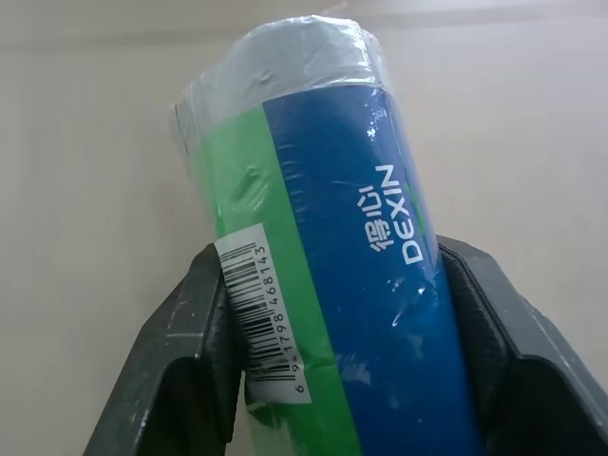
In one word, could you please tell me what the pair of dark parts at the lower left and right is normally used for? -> Gripping
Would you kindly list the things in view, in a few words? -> Blue-and-green wrapped package, black gripper fingers, pale surface
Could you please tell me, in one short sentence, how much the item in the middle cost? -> I'm sorry, but I can't tell its price from the photo.
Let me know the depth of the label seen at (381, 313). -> ~6.4 cm.
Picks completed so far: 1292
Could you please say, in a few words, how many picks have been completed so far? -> 1292 picks
